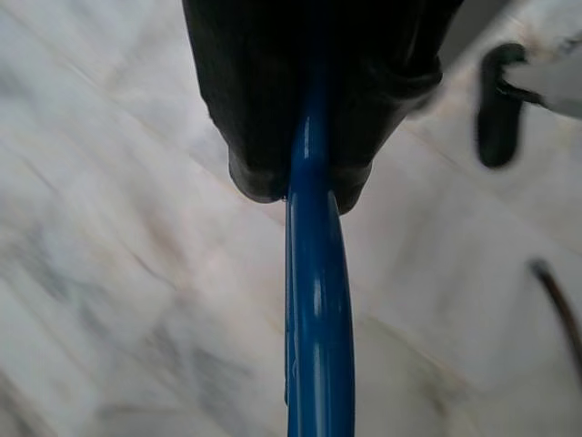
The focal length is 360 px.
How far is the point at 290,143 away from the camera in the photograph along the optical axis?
0.070 meters

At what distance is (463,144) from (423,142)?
0.055m

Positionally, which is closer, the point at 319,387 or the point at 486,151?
the point at 319,387

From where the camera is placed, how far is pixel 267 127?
0.218 feet

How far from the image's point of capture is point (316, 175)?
2.58 inches

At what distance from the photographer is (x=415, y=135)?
515 millimetres

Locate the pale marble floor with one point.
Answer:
(108, 274)

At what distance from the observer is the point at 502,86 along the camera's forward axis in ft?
1.571

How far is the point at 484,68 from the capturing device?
0.482 meters

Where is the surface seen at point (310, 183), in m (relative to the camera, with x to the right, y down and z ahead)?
(0.004, -0.007, 0.065)

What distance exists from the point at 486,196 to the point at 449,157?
0.076 metres

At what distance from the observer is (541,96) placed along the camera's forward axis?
431 mm

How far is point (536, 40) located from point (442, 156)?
18.3 centimetres

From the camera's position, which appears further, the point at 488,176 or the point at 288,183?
the point at 488,176

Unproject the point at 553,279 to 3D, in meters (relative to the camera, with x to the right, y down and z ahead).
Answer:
(0.367, 0.077, 0.505)

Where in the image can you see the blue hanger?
(316, 309)

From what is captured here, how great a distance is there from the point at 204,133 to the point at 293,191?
517 mm

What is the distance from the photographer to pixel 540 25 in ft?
1.547
